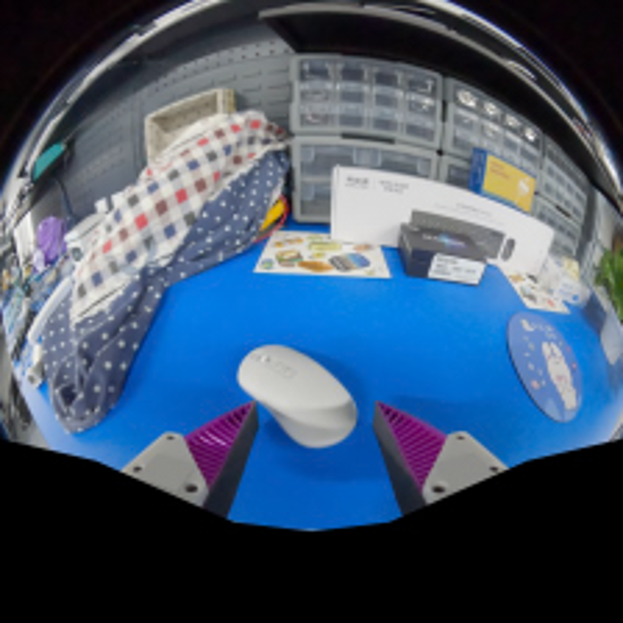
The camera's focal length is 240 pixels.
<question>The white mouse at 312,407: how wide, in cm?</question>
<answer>I'd say 6cm.</answer>
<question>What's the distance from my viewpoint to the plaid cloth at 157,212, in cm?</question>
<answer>I'd estimate 27cm.</answer>
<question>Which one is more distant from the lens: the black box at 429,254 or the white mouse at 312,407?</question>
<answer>The farther one is the black box.</answer>
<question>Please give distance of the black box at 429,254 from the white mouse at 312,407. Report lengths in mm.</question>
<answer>About 279mm apart.</answer>
